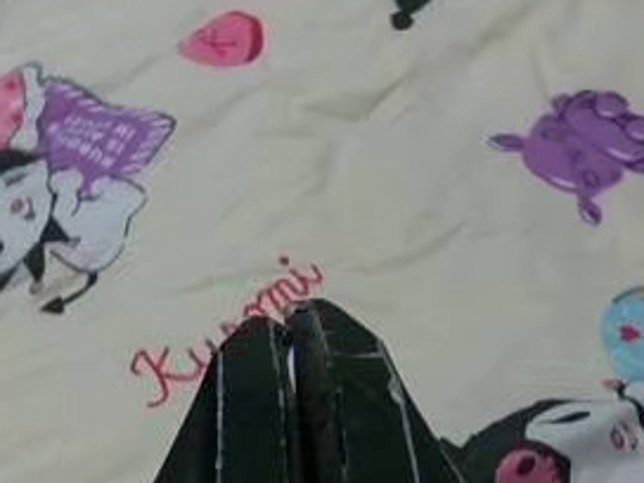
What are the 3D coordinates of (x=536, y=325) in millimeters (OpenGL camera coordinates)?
(125, -50, -587)

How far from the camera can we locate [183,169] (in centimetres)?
68.3

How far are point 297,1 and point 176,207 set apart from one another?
23.0 cm

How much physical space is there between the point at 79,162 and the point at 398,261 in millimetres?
244

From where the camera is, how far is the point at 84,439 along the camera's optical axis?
54.0cm

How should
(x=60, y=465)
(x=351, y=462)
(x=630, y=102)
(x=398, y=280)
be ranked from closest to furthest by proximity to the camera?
(x=351, y=462), (x=60, y=465), (x=398, y=280), (x=630, y=102)

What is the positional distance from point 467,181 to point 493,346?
0.138 meters

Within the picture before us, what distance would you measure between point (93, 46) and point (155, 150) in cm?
13.5

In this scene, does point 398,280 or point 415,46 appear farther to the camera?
point 415,46

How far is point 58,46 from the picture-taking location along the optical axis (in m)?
0.775

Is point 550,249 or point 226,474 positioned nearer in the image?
point 226,474

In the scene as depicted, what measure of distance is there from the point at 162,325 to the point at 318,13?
0.316 metres

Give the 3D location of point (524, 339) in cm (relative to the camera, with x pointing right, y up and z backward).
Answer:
(11.7, -5.8, -57.9)

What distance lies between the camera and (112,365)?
22.68 inches

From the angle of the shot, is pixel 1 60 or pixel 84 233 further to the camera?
pixel 1 60

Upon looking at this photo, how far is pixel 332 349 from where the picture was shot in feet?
0.295

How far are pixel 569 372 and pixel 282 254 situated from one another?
18.9 cm

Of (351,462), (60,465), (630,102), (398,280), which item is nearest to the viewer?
(351,462)

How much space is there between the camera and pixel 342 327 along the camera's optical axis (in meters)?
0.094

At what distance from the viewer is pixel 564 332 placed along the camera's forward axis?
0.583 metres

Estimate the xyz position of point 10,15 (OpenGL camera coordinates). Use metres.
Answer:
(-0.265, 0.193, -0.813)

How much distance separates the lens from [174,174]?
68.1 centimetres

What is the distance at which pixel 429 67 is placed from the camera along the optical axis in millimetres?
739
